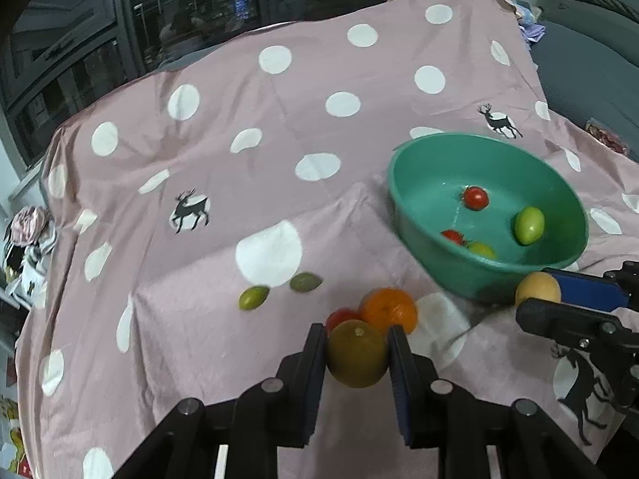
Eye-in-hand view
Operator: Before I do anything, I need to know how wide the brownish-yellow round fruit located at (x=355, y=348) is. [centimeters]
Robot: Approximately 2.3 cm
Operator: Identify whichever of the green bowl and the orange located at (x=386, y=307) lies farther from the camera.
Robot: The green bowl
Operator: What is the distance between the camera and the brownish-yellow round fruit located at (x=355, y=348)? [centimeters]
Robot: Approximately 10.3 cm
